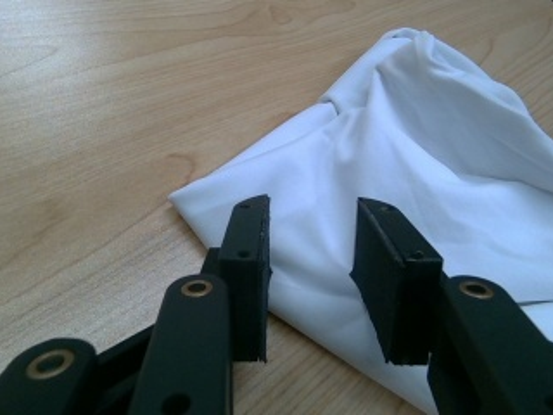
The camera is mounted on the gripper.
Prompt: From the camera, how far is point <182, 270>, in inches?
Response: ~4.1 in

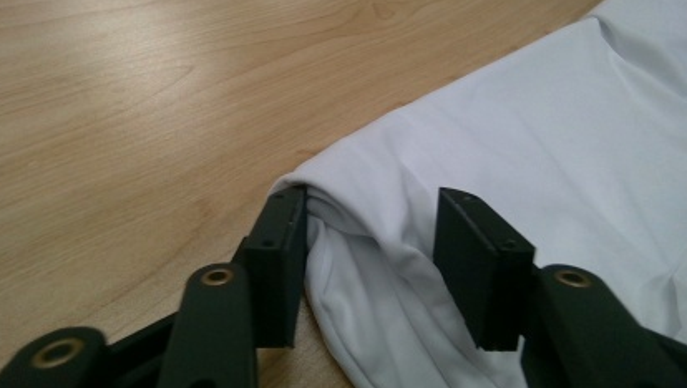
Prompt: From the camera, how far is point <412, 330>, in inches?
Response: ~3.3 in

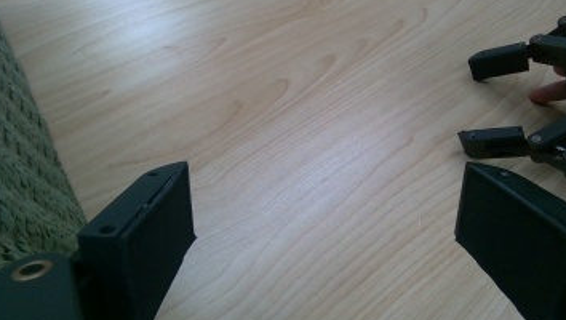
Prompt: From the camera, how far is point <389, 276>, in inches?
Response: ~8.1 in

